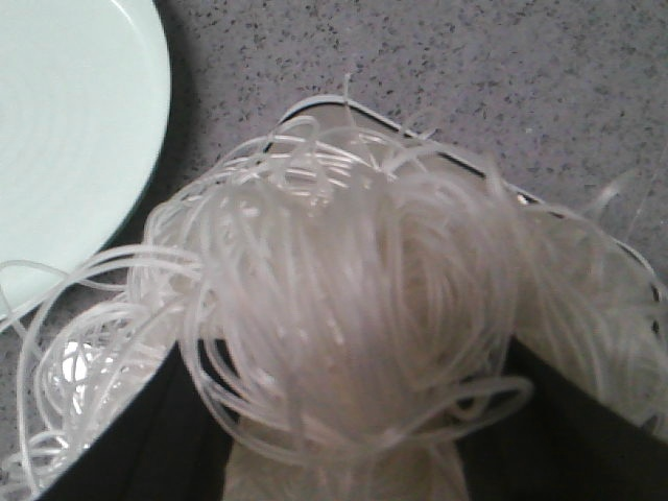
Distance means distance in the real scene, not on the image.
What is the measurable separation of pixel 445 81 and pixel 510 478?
168 millimetres

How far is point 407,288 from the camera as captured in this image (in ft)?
0.340

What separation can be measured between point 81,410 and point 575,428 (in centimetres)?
13.8

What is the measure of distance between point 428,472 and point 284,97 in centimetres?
15.6

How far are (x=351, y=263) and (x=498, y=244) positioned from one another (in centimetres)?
4.6

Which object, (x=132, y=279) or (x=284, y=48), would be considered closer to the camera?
(x=132, y=279)

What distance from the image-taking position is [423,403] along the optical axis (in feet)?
0.301

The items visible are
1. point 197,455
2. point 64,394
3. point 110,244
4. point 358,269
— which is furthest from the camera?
point 110,244

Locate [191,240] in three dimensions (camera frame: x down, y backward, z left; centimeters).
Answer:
(0.1, -12.6, 3.4)

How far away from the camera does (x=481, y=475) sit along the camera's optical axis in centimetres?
8.8

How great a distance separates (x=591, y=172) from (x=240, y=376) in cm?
17.1

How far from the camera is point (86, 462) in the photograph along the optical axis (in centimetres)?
7.1

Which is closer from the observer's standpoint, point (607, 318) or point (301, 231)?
point (301, 231)

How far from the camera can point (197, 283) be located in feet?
0.360

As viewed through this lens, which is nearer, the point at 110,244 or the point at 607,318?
the point at 607,318

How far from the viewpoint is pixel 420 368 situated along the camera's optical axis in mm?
95

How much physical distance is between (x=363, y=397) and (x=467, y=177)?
0.413 feet

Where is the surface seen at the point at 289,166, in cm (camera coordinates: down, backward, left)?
(-2.1, -14.7, 1.2)

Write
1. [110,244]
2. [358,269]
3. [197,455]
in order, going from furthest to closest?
1. [110,244]
2. [358,269]
3. [197,455]

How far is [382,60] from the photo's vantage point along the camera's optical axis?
21.4 centimetres

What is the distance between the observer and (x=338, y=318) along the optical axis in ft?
0.314

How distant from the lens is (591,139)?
0.678 ft

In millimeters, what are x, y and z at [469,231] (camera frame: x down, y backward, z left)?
(-2, -123, -33)
